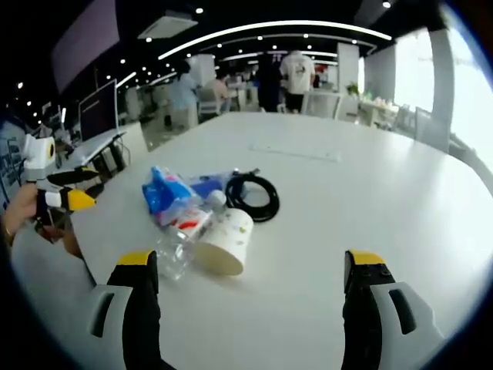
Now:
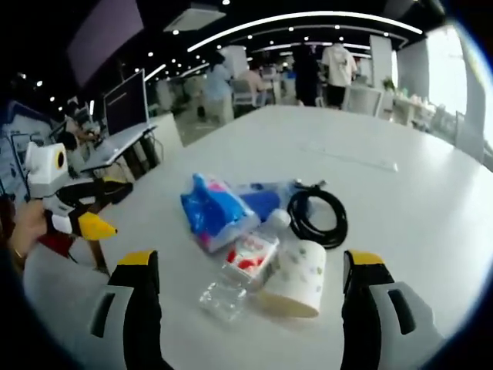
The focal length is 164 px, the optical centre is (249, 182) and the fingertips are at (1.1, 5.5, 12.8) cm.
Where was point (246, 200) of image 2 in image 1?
[194, 188]
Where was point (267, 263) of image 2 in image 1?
[201, 226]
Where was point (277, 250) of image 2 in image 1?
[211, 218]
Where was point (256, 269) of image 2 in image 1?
[192, 230]
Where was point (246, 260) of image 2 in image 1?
[185, 223]
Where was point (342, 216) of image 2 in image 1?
[273, 195]
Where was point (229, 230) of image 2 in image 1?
[176, 206]
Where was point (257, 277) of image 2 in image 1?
[193, 237]
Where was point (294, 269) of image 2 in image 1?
[218, 226]
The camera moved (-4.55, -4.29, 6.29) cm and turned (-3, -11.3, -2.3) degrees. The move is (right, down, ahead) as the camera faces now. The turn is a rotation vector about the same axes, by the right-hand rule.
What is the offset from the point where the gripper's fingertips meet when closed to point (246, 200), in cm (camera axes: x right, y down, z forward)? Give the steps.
Match in image 1: (194, 188)
Lens distortion: small
Corrected for the turn = (194, 188) rotated by (3, 11.3, 2.3) degrees = (228, 178)
Parallax in y = 178 - 200 = -22 px
Pixels from centre = 178 - 182 = -4 px
Depth = (focal length × move down - pixels from centre × move ahead) / parallax = (164 × (-4.29) - (-4) × 6.29) / (-22) = (-703.56 - (-25.16)) / (-22) = -678.4 / (-22) = 30.8 cm
Right of the camera = (x - centre x) × depth / focal length = (246 - 249) × 30.8 / 164 = -0.6 cm
Down from the camera = (y - centre y) × depth / focal length = (200 - 182) × 30.8 / 164 = 3.4 cm
From the fingertips = (right, down, depth) - fingertips = (-0.6, 3.4, 30.8) - (1.1, 5.5, 12.8) = (-1.7, -2.1, 18.0) cm
Would closing now pinch that exact spot? no
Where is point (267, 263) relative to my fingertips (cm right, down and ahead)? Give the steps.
Match in image 1: (201, 226)
Lens distortion: too large to triangulate
Depth ≈ 17.0 cm
Right of the camera ≈ 2.1 cm
Down from the camera ≈ 9.3 cm
From the fingertips = (right, down, depth) - fingertips = (2.1, 9.3, 17.0) - (1.1, 5.5, 12.8) = (1.0, 3.8, 4.2) cm
Would closing now pinch that exact spot? no
